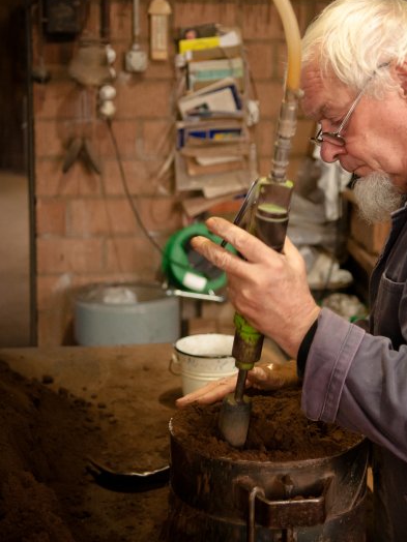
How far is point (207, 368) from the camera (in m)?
2.271
